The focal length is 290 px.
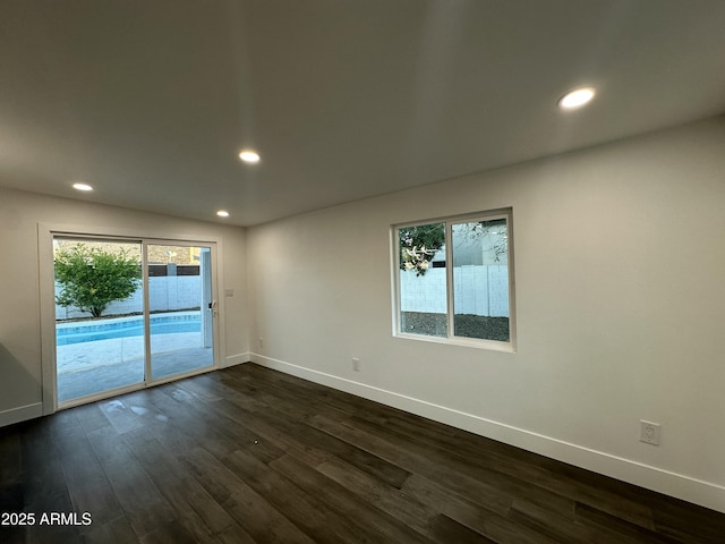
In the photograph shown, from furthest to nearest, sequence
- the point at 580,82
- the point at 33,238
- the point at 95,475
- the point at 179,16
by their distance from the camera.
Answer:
the point at 33,238 > the point at 95,475 > the point at 580,82 > the point at 179,16

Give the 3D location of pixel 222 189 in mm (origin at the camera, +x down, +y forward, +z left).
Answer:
(-852, 2979, 1451)

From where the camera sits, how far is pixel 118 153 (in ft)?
6.94

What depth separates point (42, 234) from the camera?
10.3 feet

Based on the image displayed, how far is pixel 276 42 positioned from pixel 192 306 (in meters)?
4.26

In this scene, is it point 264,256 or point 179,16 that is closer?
point 179,16

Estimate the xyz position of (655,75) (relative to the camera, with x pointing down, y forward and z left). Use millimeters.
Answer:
(-931, 1360, -1387)

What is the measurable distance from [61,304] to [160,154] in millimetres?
2657

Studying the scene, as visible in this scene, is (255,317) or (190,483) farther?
(255,317)

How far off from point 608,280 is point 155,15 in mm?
2867

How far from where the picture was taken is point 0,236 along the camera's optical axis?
2918mm

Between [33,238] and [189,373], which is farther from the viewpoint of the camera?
[189,373]

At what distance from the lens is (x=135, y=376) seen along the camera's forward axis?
12.8ft

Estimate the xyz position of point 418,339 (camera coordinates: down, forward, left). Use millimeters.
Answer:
(701, 2988, -583)

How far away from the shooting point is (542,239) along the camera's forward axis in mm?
2305

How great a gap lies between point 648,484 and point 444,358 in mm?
1531

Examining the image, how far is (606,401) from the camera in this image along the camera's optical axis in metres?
2.05

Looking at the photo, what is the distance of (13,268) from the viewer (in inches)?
118

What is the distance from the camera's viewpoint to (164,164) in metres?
2.33

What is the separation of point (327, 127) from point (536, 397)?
8.42ft

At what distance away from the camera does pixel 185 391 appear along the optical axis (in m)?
3.71

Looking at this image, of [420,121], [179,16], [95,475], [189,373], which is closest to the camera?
[179,16]

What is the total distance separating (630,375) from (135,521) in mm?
3320
